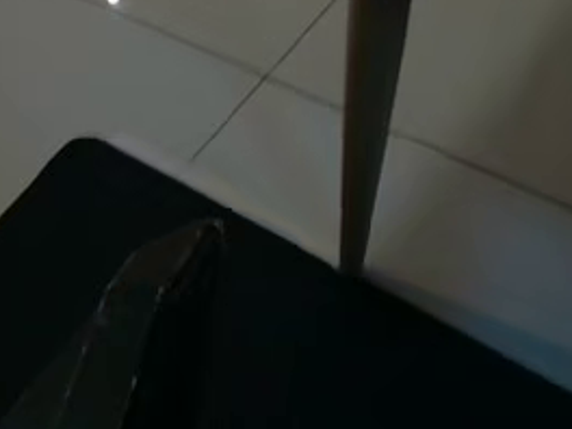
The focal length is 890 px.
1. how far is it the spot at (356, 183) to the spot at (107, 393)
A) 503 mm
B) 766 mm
A)
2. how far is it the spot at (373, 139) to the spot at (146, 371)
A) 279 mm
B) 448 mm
B)
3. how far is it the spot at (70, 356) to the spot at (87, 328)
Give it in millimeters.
5 mm.
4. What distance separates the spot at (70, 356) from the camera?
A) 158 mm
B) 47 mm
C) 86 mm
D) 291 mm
C)
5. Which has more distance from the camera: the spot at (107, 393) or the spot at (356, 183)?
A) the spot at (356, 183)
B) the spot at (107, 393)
A)
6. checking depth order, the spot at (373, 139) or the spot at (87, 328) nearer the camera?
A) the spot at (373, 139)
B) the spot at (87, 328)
B)
